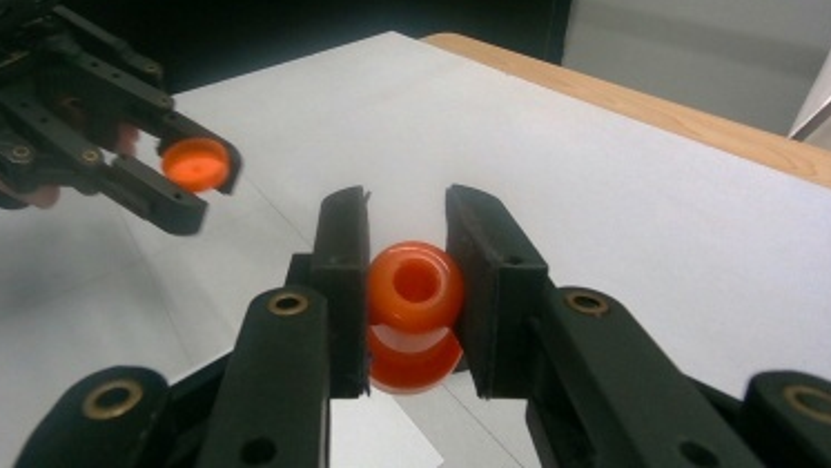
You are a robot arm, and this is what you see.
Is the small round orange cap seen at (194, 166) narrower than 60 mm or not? yep
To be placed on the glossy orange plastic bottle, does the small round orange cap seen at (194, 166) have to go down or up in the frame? down
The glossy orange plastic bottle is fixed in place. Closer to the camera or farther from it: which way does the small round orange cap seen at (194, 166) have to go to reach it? closer
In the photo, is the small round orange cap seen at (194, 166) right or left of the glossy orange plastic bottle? left
